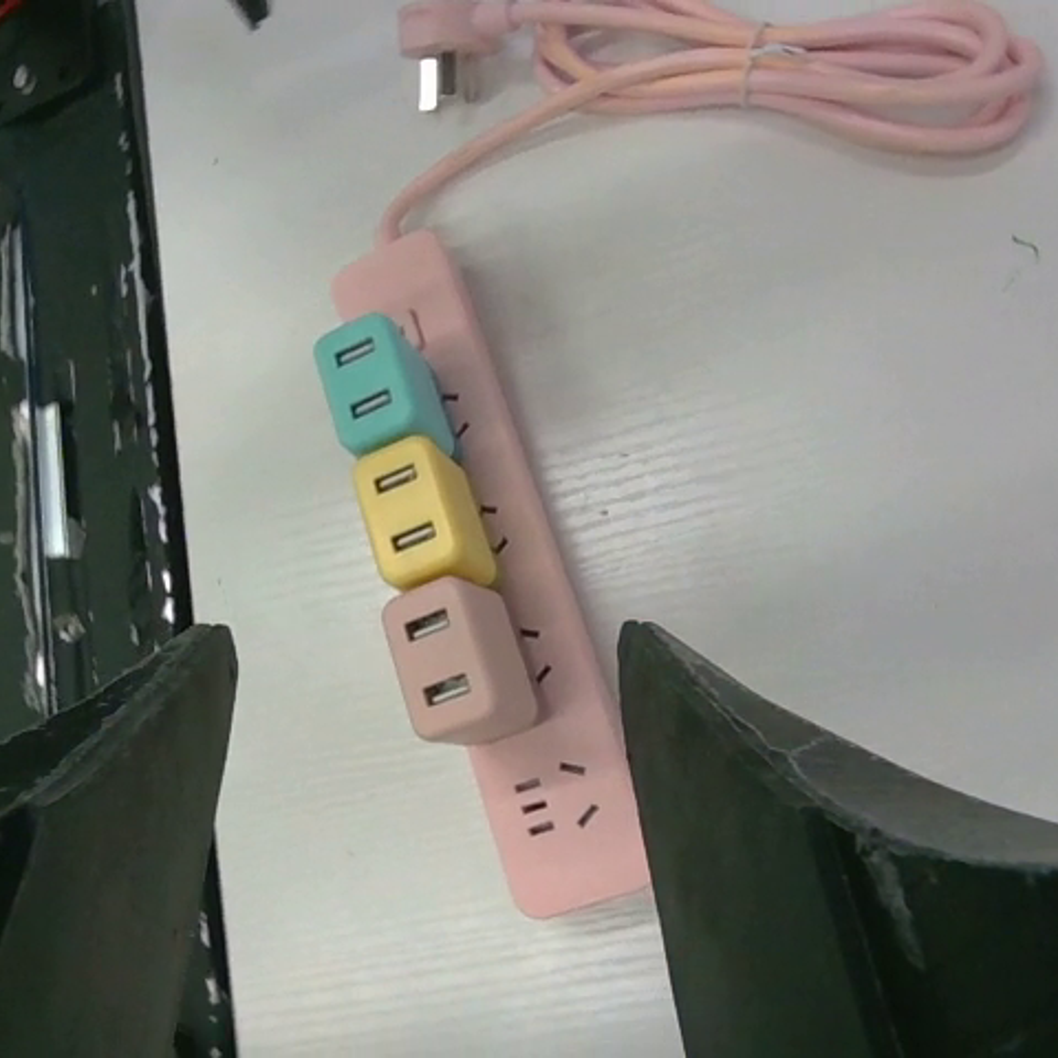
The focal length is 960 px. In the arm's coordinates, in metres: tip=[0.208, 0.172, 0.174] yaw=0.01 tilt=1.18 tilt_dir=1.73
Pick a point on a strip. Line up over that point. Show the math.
Strip: at (560, 829)
Spot straight below the gripper: (587, 708)
Error right in the picture ≈ -0.009 m
Error up in the picture ≈ -0.034 m
Picture right, in the arm's axes = (cos(yaw), sin(yaw)) = (cos(0.01), sin(0.01)) = (1.000, 0.010)
Picture up, in the arm's axes = (-sin(yaw), cos(yaw)) = (-0.010, 1.000)
Move = error right · picture right + error up · picture up = -0.009 · (1.000, 0.010) + (-0.034) · (-0.010, 1.000) = (-0.009, -0.034) m
Goal = tip + move = (0.208, 0.172) + (-0.009, -0.034) = (0.199, 0.138) m
Distance to move = √((-0.009)² + (-0.034)²) = 0.035 m
Lined up before the move (within 0.02 m)? 0.035 ≥ 0.02, so no
